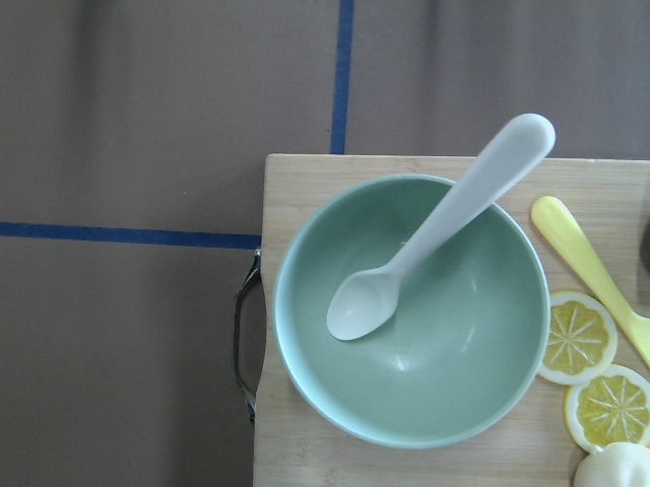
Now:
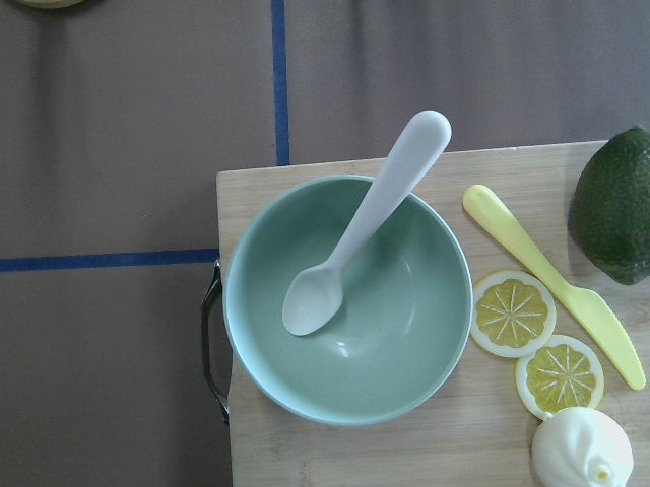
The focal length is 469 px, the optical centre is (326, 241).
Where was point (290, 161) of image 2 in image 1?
[345, 150]
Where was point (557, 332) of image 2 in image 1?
[615, 362]
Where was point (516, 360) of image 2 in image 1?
[568, 387]
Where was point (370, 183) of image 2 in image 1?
[448, 186]
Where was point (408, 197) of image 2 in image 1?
[490, 205]
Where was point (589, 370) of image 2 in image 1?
[644, 406]
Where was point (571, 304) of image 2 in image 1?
[633, 334]
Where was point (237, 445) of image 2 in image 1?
[261, 446]
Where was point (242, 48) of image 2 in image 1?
[304, 20]
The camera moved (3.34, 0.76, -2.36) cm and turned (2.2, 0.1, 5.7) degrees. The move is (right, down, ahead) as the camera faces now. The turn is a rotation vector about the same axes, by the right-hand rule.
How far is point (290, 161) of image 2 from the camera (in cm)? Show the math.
In image 1: (345, 150)
Lens distortion: small
With the camera's turn undone = (345, 150) rotated by (-2.2, -0.1, -5.7) degrees = (336, 167)
Shift in x = 336 - 290 = 46 px
Pixels from centre = 336 - 326 = 10 px
Depth = (focal length · move right - pixels from centre · move ahead) / shift = (469 · 3.34 - 10 · (-2.36)) / 46 = (1566.46 - (-23.6)) / 46 = 1590.06 / 46 = 34.6 cm
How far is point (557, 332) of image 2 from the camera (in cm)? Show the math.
In image 1: (615, 362)
Lens distortion: small
With the camera's turn undone = (615, 362) rotated by (-2.2, -0.1, -5.7) degrees = (628, 352)
Shift in x = 628 - 557 = 71 px
Pixels from centre = 628 - 326 = 302 px
Depth = (focal length · move right - pixels from centre · move ahead) / shift = (469 · 3.34 - 302 · (-2.36)) / 71 = (1566.46 - (-712.72)) / 71 = 2279.18 / 71 = 32.1 cm
